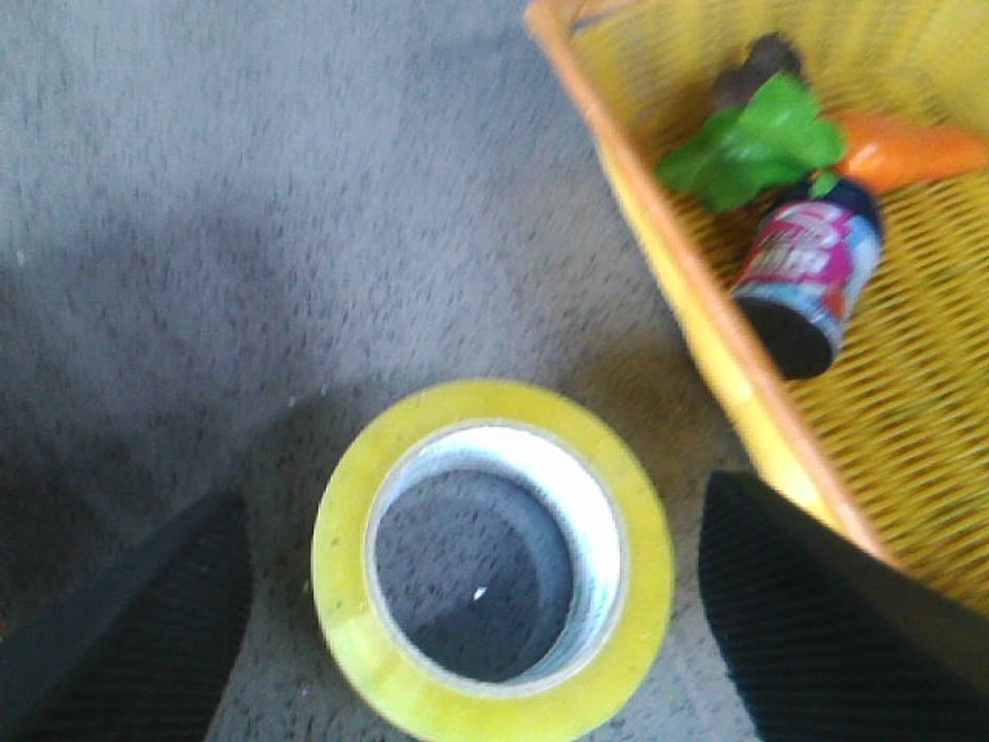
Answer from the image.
Does the left side of the frame lie nearer to the orange toy carrot than the right side does?
[1] no [2] yes
[1] no
If a hand at the photo's centre retreats from the orange toy carrot, does it go right or left?
[1] left [2] right
[1] left
